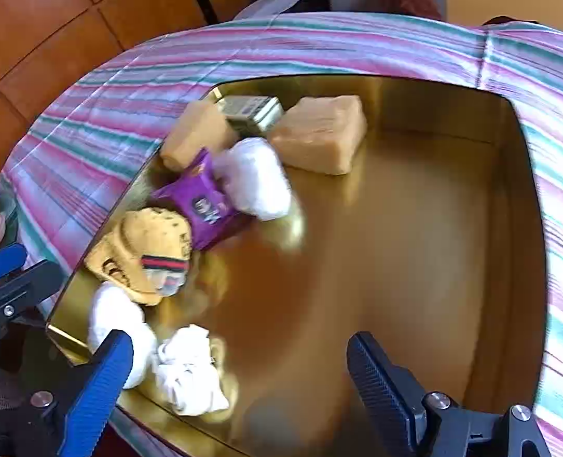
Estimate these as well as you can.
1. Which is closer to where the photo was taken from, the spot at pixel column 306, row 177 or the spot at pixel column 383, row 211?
the spot at pixel column 383, row 211
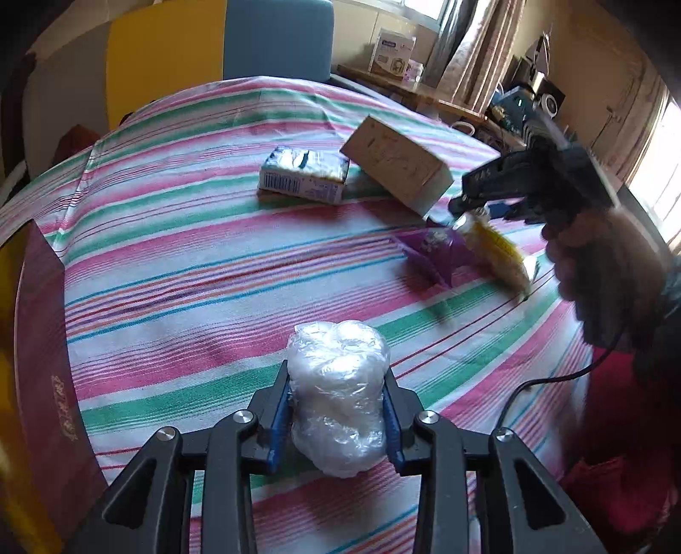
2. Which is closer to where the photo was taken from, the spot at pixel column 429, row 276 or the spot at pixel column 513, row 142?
the spot at pixel column 429, row 276
